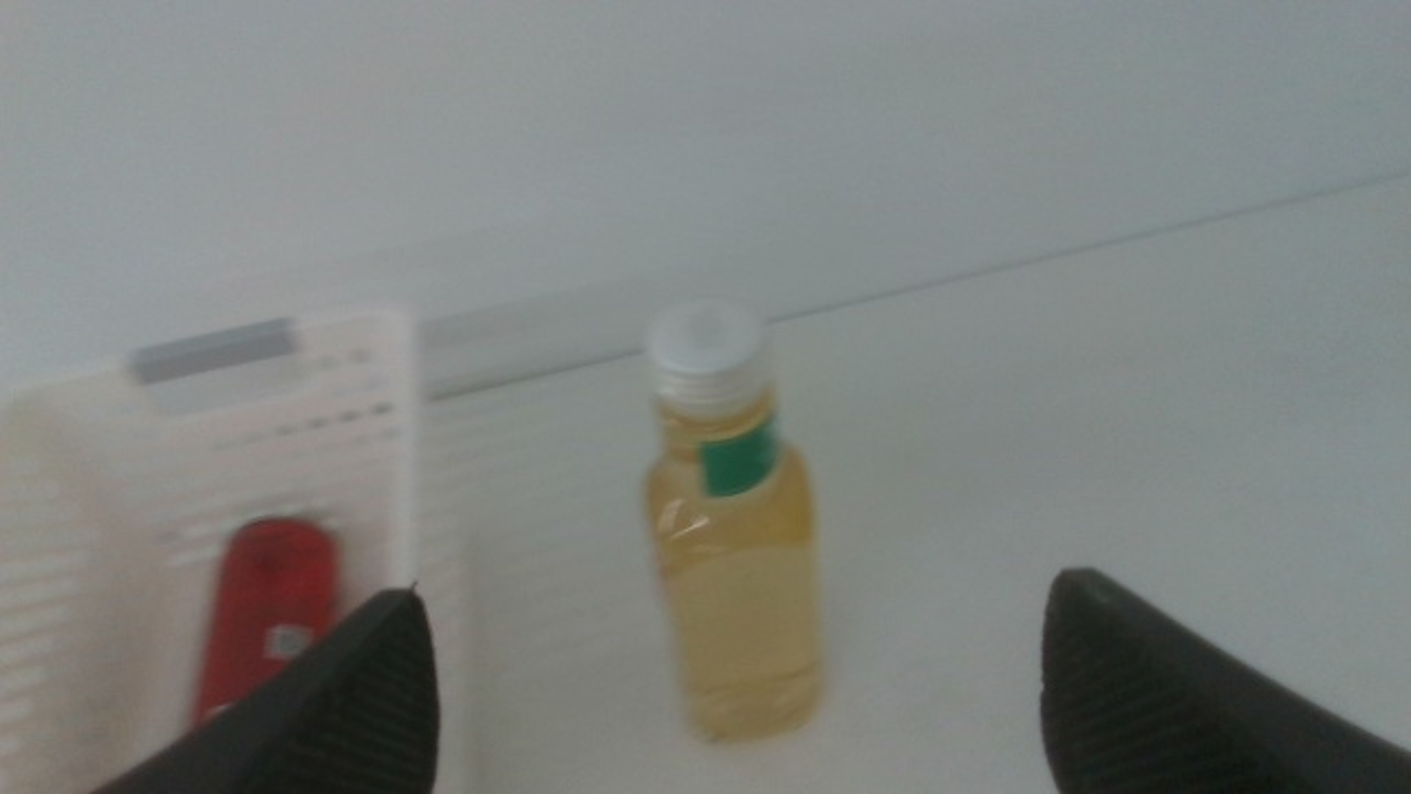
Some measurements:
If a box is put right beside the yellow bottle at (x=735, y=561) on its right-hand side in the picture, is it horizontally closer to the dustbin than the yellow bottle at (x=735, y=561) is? no
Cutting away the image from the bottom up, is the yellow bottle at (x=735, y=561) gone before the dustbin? yes
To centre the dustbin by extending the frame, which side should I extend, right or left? left
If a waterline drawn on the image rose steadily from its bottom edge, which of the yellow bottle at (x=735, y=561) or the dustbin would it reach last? the dustbin
